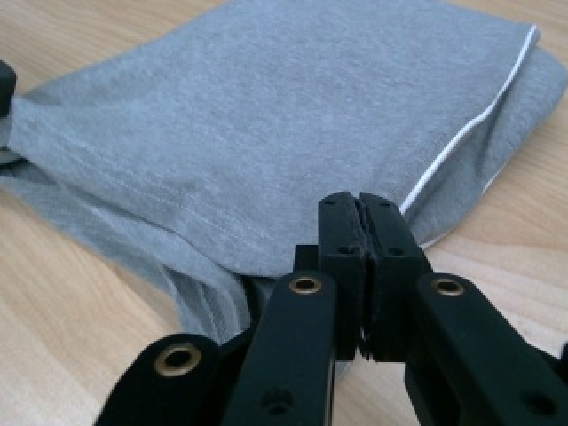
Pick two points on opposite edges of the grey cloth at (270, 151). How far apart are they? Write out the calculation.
Actual size: about 26.8 cm
Opposite edges: (77, 237), (536, 34)
Size in the image = sqrt((536 - 77)^2 + (237 - 34)^2) = 502 px
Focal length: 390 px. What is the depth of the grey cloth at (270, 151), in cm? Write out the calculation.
Depth = focal length * actual size / size in the image = 390 * 26.8 / 502 = 20.8 cm
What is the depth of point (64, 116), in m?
0.188
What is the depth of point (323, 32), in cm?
24.4
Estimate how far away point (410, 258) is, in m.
0.077
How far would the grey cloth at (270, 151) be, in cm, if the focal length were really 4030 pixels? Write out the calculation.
Depth = focal length * actual size / size in the image = 4030 * 26.8 / 502 = 215.1 cm
